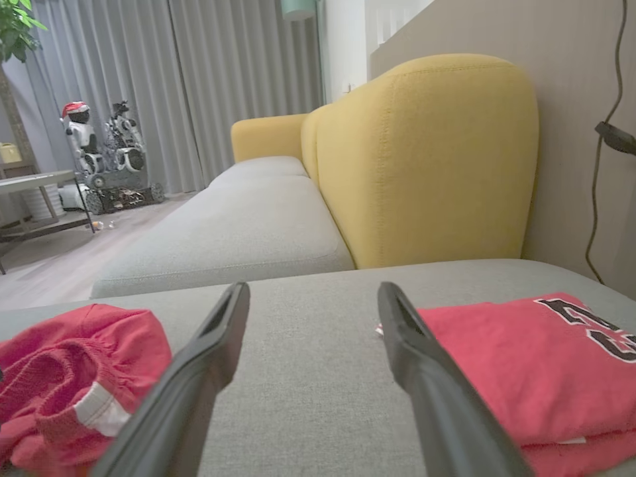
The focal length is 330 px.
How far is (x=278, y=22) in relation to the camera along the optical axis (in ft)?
10.995

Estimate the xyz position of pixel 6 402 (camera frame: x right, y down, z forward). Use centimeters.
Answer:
(-22.5, 11.8, 21.3)

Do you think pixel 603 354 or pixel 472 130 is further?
pixel 472 130

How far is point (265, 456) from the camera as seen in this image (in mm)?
205

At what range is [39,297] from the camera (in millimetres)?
1357

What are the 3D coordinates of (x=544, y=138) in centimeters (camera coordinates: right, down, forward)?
(39.7, -17.4, 59.0)

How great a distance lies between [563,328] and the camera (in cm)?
26.2

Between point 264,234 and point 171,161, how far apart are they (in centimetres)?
333.6

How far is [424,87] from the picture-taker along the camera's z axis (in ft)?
1.784

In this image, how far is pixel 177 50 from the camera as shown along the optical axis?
10.924ft

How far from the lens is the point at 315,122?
1.668m

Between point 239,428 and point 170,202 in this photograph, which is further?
point 170,202

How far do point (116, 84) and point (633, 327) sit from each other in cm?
418.8

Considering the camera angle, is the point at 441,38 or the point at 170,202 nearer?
the point at 441,38

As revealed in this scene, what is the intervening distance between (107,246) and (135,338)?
2.085 metres

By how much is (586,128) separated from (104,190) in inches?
136.15

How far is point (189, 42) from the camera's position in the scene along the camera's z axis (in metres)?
3.319

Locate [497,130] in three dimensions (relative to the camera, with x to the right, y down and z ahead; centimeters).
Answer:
(29.5, -17.6, 55.5)

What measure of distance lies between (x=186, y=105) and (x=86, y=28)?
1.137 m

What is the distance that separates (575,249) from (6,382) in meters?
0.724

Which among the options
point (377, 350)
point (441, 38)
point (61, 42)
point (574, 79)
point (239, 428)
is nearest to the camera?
point (239, 428)

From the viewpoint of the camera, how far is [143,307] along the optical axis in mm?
422

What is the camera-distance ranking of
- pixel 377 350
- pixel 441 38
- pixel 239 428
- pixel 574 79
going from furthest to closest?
pixel 441 38 > pixel 574 79 > pixel 377 350 > pixel 239 428
